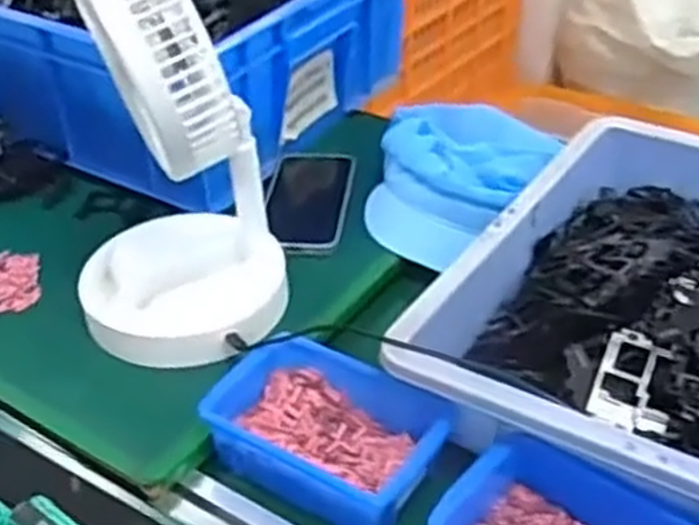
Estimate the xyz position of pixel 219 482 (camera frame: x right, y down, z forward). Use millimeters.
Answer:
(-88, 148, 605)

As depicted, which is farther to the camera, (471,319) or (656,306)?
(471,319)

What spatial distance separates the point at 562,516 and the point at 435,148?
0.351 metres

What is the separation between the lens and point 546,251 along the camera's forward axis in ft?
2.349

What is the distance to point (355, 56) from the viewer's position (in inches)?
35.86

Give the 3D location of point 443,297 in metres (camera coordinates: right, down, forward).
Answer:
(0.064, 0.024, 0.625)

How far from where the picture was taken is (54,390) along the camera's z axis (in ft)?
2.174

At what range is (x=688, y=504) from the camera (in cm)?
51.6

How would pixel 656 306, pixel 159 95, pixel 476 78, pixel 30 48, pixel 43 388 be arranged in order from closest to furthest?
pixel 159 95, pixel 656 306, pixel 43 388, pixel 30 48, pixel 476 78

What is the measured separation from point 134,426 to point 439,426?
0.209m

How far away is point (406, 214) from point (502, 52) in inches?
37.15

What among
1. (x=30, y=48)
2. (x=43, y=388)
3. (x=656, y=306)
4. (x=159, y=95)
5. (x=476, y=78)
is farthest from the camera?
(x=476, y=78)

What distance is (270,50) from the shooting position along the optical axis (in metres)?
0.783

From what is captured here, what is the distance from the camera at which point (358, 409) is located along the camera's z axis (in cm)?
63.2

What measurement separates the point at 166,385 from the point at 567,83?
4.079ft

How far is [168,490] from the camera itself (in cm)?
58.6

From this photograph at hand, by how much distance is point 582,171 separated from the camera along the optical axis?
76.4cm

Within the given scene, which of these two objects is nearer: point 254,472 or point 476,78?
point 254,472

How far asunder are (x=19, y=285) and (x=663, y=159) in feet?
1.787

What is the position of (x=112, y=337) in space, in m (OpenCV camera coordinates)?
(-0.181, 0.057, 0.687)

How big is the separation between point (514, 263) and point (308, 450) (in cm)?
21.7

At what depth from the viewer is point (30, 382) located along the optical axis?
672 millimetres

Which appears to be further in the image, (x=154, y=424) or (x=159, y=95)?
(x=154, y=424)
